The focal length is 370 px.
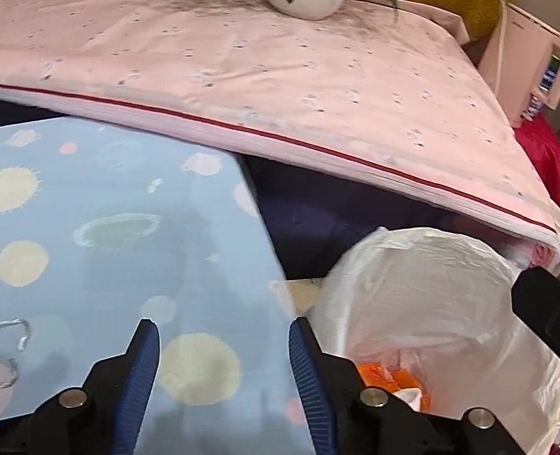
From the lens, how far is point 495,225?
371 millimetres

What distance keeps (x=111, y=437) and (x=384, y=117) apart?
42.8 cm

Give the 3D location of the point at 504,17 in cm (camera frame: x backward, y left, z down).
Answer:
(-51.1, -42.9, -37.4)

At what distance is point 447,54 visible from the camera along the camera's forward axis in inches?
26.54

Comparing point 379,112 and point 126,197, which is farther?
point 379,112

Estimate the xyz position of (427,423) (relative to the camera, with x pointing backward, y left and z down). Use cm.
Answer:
(-7.5, -3.7, 4.5)

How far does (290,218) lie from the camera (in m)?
0.629

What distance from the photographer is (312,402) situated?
0.091m

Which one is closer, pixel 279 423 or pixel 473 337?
pixel 279 423

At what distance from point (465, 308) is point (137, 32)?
562mm

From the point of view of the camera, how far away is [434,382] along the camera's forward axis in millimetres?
421

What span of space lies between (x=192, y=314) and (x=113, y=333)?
0.056 m

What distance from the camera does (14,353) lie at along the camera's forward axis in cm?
19.2

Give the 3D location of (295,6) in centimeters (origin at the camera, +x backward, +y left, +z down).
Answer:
(-59.5, -4.1, -40.0)

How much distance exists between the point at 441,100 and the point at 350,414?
54.9 cm

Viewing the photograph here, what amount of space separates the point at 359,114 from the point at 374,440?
1.277 ft

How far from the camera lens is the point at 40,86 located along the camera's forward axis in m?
0.345

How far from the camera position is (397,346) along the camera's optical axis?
0.447 m

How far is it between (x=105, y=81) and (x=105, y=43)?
133mm

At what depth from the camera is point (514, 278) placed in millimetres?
316

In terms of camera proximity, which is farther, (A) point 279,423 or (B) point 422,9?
(B) point 422,9

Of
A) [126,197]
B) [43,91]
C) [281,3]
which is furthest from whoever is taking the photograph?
[281,3]

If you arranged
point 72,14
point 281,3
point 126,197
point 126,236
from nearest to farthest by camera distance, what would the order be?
point 126,236, point 126,197, point 72,14, point 281,3
